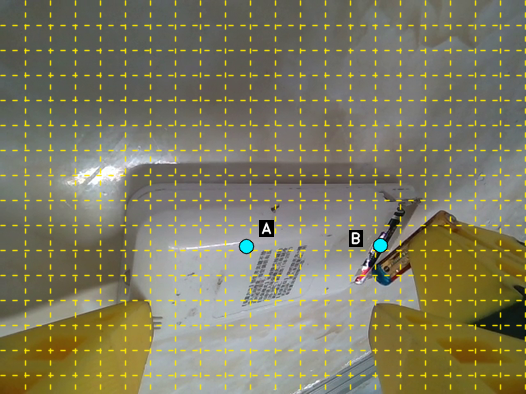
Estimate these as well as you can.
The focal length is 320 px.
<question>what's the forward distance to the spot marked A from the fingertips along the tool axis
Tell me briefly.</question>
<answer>0.9 cm from the fingertips.</answer>
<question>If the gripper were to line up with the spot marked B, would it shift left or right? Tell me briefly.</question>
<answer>Pretty sure it's right.</answer>
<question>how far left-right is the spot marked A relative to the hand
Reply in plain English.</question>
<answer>Roughly 0.4 cm to the left for the spot marked A.</answer>
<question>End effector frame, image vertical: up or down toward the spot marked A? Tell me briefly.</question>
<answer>Camera frame says up.</answer>
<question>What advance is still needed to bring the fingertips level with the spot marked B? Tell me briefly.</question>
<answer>Something like 4.8 cm.</answer>
